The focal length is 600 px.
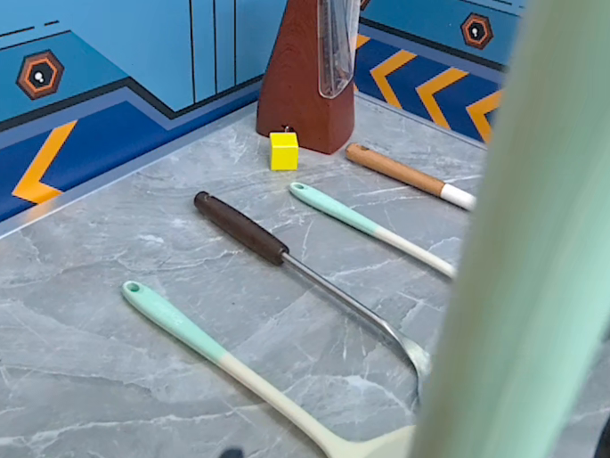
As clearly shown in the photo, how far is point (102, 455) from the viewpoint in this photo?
1.361 ft

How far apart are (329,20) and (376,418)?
0.398 meters

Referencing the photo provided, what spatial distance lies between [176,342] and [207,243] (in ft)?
0.369

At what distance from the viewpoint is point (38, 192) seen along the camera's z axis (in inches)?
24.91

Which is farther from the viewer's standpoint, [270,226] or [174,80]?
[174,80]

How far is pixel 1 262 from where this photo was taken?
54.1 cm

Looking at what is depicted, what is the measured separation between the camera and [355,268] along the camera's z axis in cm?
55.8

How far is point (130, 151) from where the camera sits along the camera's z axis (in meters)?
0.702

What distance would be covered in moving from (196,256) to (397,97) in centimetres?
46.0

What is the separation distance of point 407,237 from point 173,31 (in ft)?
1.125

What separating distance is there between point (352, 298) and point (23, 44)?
36.8 cm

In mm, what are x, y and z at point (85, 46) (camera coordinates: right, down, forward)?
(-220, -174, 598)

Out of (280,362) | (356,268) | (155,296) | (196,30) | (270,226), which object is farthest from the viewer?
(196,30)

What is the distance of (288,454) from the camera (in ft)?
1.377

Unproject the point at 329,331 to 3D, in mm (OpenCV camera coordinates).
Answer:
(21, 74, 499)

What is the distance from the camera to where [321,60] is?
65.4 cm

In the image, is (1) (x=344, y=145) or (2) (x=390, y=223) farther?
(1) (x=344, y=145)

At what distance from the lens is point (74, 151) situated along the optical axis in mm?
644

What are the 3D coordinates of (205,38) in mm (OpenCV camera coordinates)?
(-121, -220, 715)

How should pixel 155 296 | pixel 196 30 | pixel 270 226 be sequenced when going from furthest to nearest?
1. pixel 196 30
2. pixel 270 226
3. pixel 155 296

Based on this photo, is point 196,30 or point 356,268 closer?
point 356,268

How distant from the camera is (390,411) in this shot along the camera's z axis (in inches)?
17.59

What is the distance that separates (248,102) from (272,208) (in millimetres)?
261
